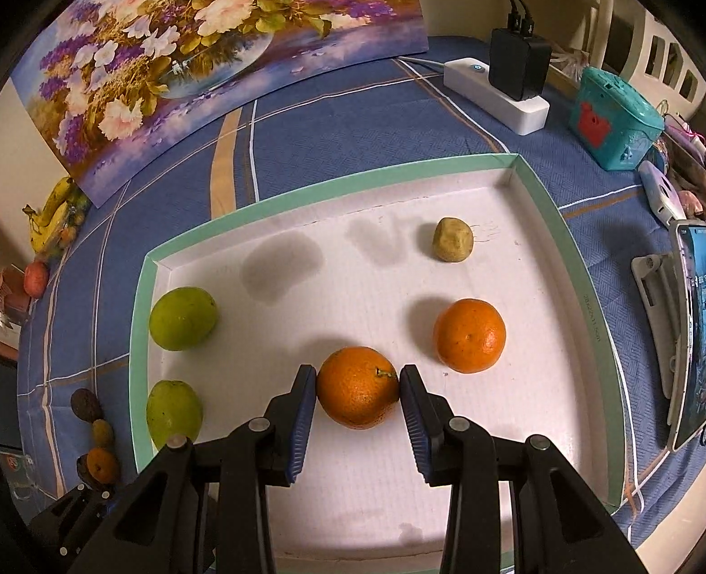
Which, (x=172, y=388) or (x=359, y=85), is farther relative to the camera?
(x=359, y=85)

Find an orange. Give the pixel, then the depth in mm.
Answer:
(356, 387), 108 mm

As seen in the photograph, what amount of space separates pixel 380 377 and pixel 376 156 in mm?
162

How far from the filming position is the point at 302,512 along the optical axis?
0.116 m

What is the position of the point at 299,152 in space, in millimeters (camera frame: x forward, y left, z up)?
(214, 45, 114)

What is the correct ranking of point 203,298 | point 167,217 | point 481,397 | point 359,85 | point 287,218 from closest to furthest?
point 481,397, point 203,298, point 287,218, point 167,217, point 359,85

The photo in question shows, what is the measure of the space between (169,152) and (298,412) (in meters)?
0.395

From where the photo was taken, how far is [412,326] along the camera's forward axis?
0.146 meters

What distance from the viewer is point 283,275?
0.173m

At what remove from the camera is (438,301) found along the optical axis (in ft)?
0.487

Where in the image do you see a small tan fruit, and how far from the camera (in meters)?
[451,240], 0.139 meters

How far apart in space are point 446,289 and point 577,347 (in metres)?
0.089

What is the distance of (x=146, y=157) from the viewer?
0.293 m

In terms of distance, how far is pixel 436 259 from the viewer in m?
0.158

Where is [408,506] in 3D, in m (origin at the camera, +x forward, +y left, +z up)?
(0.109, -0.029, -0.114)

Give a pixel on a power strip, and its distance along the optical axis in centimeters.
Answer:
(497,96), 18.3 centimeters

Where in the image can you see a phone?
(692, 325)

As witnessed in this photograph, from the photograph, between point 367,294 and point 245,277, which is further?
point 245,277

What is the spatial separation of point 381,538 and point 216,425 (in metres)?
0.121

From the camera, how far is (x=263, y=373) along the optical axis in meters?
0.152

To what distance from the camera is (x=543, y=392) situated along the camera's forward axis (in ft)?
0.383

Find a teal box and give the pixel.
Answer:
(616, 117)
